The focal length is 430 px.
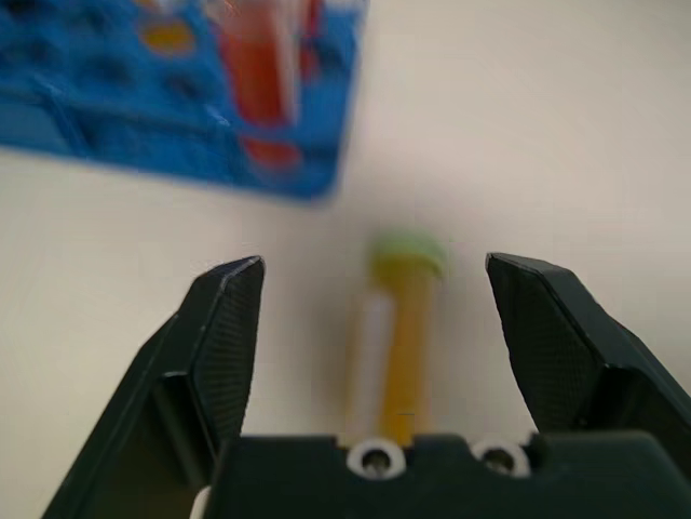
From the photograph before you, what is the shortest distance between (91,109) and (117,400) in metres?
0.164

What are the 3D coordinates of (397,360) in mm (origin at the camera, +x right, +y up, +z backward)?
(21, -37, -156)

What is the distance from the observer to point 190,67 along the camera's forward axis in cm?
19.3

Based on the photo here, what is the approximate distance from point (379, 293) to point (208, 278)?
0.100 m

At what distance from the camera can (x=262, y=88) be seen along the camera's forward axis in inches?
6.29

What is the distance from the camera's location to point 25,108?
0.180 m

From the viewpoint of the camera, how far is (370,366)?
15.9 centimetres

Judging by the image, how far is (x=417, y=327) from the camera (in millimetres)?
163

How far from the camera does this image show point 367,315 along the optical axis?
168 millimetres

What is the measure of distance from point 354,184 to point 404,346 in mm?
97

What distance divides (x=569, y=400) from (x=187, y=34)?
21.7 centimetres

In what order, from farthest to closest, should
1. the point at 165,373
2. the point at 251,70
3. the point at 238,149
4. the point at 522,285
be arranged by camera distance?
the point at 238,149 > the point at 251,70 > the point at 522,285 > the point at 165,373

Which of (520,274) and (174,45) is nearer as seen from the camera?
(520,274)

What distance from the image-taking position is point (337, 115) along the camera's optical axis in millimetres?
190

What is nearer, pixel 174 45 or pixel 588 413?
pixel 588 413

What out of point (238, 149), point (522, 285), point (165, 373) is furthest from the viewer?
point (238, 149)

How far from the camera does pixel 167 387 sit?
0.061 metres

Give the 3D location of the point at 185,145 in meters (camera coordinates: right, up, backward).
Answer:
(-0.070, 0.052, -0.192)

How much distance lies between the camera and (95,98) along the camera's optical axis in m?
0.177

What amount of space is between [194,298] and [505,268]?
2.57 inches

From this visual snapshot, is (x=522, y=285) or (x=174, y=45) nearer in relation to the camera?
(x=522, y=285)

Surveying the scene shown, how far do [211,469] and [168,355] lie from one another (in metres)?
0.021

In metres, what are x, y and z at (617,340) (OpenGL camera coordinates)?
(0.042, -0.012, -0.065)
